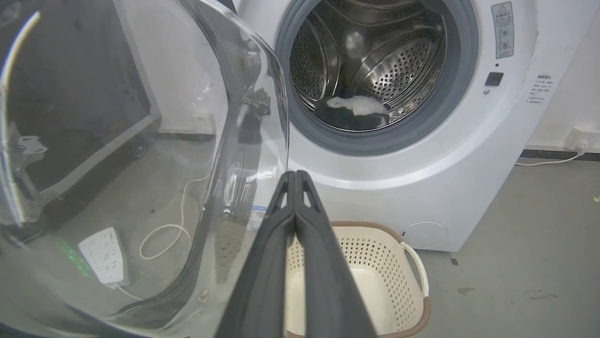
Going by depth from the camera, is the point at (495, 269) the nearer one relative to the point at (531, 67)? no
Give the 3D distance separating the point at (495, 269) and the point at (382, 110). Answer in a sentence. As the crow flies, the point at (495, 269) to the point at (382, 110) is 52.3 cm.
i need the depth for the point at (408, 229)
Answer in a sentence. From the viewpoint of this photo, the point at (408, 229) is 57.9 cm away.
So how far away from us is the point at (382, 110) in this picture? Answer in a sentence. The point at (382, 110) lies at roughly 59.9 cm from the camera.
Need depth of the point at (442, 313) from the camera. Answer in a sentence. The z-distance from the camera to the point at (442, 313) is 51.7 cm.
